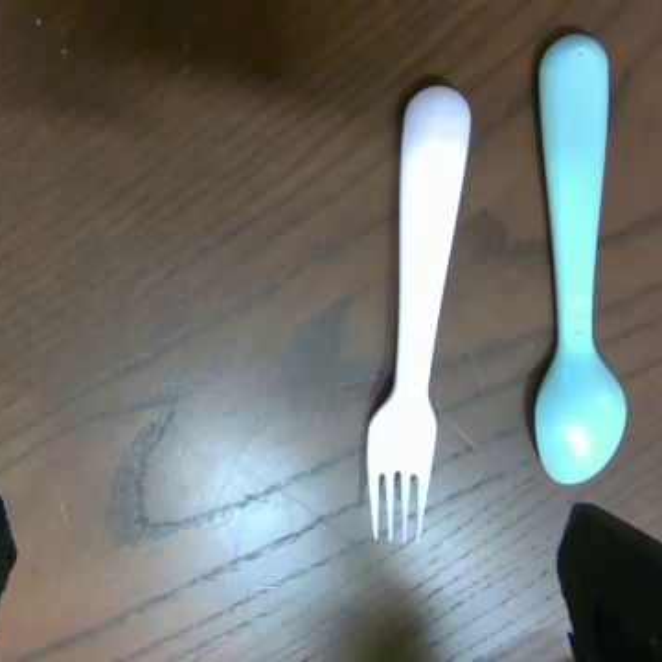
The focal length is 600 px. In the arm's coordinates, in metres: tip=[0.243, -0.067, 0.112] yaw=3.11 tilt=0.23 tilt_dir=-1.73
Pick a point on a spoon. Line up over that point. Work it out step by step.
Spoon: pixel (582, 410)
Going straight down, the gripper lands at: (267, 356)
Gap right in the image ≈ 0.112 m
Gap up in the image ≈ -0.017 m
Image right, in the arm's axes = (cos(yaw), sin(yaw)) = (cos(3.11), sin(3.11)) = (-1.000, 0.032)
Image up, in the arm's axes = (-sin(yaw), cos(yaw)) = (-0.032, -1.000)
Move = gap right · image right + gap up · image up = 0.112 · (-1.000, 0.032) + (-0.017) · (-0.032, -1.000) = (-0.111, 0.021) m
Goal = tip + move = (0.243, -0.067) + (-0.111, 0.021) = (0.132, -0.046) m
Distance to move = √((-0.111)² + 0.021²) = 0.113 m
Lined up to begin with (within 0.02 m)? 0.113 ≥ 0.02, so no
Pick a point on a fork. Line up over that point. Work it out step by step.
Fork: pixel (434, 144)
Going straight down, the gripper lands at: (267, 356)
Gap right in the image ≈ 0.054 m
Gap up in the image ≈ 0.074 m
Image right, in the arm's axes = (cos(yaw), sin(yaw)) = (cos(3.11), sin(3.11)) = (-1.000, 0.032)
Image up, in the arm's axes = (-sin(yaw), cos(yaw)) = (-0.032, -1.000)
Move = gap right · image right + gap up · image up = 0.054 · (-1.000, 0.032) + 0.074 · (-0.032, -1.000) = (-0.056, -0.072) m
Goal = tip + move = (0.243, -0.067) + (-0.056, -0.072) = (0.187, -0.139) m
Distance to move = √((-0.056)² + (-0.072)²) = 0.091 m
Lined up to begin with (within 0.02 m)? 0.091 ≥ 0.02, so no
